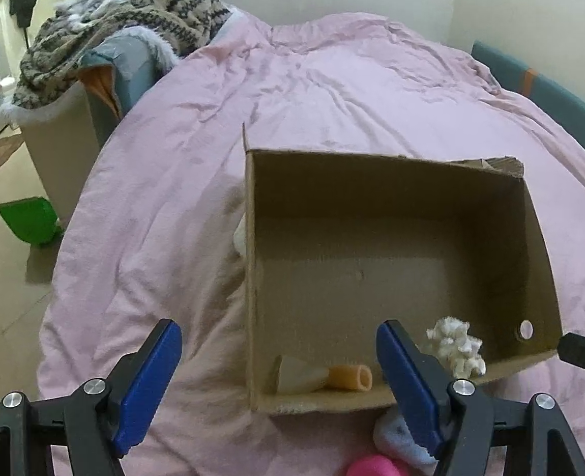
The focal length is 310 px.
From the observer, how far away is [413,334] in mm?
291

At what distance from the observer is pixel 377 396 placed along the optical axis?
0.193m

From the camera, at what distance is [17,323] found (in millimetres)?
723

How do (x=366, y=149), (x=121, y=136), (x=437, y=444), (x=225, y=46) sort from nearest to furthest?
1. (x=437, y=444)
2. (x=121, y=136)
3. (x=366, y=149)
4. (x=225, y=46)

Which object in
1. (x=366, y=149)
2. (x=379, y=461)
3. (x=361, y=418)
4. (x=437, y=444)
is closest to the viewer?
(x=437, y=444)

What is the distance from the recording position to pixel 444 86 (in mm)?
1034

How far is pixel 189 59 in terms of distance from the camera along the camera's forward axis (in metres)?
0.641

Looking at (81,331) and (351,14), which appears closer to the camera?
(81,331)

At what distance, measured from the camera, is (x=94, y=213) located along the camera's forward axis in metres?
0.333

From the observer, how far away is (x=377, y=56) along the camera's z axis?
1.144m

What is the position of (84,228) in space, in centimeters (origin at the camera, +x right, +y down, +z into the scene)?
(-25.2, -1.1, 32.1)

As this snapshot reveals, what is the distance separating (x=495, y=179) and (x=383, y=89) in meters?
0.735

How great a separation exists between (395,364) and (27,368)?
3.517ft

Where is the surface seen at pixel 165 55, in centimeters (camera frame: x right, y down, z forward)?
(-27.3, -39.8, 55.9)

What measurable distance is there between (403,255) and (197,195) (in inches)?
10.69

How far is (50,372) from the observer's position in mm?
230

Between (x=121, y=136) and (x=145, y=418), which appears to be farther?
(x=121, y=136)

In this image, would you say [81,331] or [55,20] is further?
[55,20]

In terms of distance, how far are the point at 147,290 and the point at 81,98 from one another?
0.520 meters

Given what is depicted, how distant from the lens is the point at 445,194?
0.974 ft

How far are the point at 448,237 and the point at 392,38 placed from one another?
130.7 centimetres

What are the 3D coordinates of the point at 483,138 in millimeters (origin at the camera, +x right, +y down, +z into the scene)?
(515, -266, 701)

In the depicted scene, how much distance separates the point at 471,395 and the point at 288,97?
76.7 centimetres
